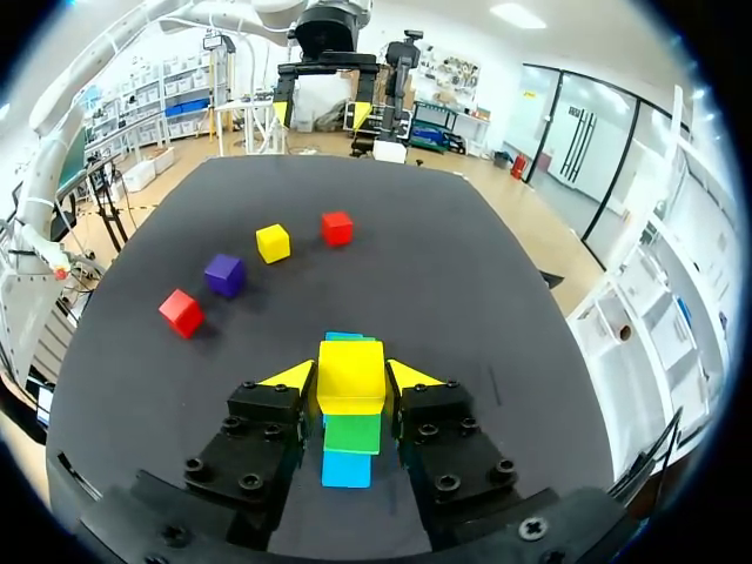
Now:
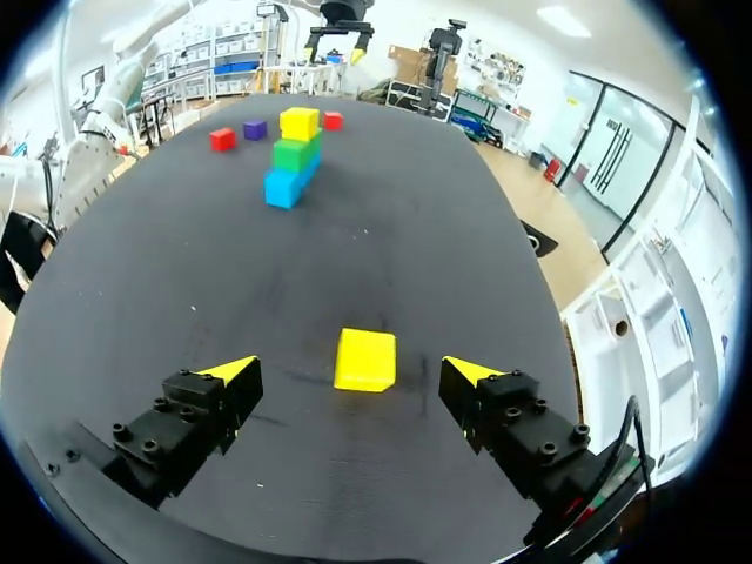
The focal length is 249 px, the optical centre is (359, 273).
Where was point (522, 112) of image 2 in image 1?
[481, 113]
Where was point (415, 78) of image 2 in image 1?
[374, 97]
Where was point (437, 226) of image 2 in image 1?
[525, 418]
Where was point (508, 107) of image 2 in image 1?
[466, 111]
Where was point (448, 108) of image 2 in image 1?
[408, 123]
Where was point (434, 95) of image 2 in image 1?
[397, 115]
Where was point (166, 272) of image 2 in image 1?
out of view
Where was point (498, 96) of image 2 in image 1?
[456, 102]
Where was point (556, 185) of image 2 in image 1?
[524, 181]
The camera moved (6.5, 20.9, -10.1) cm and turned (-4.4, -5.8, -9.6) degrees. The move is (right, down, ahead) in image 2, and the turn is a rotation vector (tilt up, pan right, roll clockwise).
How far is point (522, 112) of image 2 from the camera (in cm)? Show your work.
In image 1: (481, 113)
Lens distortion: too large to triangulate
Estimated depth ~ 310.9 cm
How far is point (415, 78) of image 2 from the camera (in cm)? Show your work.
In image 1: (374, 97)
Lens distortion: too large to triangulate
Estimated depth ~ 276.8 cm
